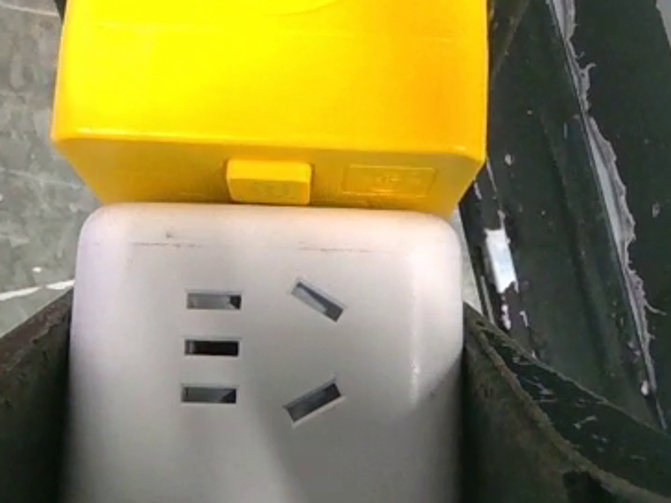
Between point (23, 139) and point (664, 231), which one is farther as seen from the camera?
point (664, 231)

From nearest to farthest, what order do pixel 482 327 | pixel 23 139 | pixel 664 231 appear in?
pixel 482 327 → pixel 23 139 → pixel 664 231

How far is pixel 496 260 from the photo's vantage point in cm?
37.7

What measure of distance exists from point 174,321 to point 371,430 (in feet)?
0.100

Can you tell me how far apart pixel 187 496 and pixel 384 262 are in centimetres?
4.1

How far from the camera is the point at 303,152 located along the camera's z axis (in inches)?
4.12

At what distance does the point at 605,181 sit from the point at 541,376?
0.304 metres

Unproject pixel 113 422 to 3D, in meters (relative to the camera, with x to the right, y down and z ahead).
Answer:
(-0.030, 0.023, 0.106)

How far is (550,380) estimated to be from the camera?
0.105 meters

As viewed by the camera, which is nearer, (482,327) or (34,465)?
(34,465)

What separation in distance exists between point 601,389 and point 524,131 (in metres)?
0.127

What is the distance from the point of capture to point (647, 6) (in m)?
0.401

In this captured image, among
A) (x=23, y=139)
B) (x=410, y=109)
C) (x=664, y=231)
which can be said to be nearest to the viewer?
(x=410, y=109)

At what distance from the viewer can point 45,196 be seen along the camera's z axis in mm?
352

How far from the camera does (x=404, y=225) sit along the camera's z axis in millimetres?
114

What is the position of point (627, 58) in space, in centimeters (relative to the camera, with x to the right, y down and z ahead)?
(14.5, -9.6, 39.5)

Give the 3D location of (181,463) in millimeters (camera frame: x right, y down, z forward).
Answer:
(-20, 28, 106)

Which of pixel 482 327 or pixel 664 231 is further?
pixel 664 231

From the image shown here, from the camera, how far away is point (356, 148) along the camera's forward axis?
0.340 feet

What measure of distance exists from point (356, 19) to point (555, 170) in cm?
29.8

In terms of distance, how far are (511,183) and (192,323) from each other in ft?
0.969

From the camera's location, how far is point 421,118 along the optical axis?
0.343 feet

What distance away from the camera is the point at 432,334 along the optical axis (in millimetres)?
112
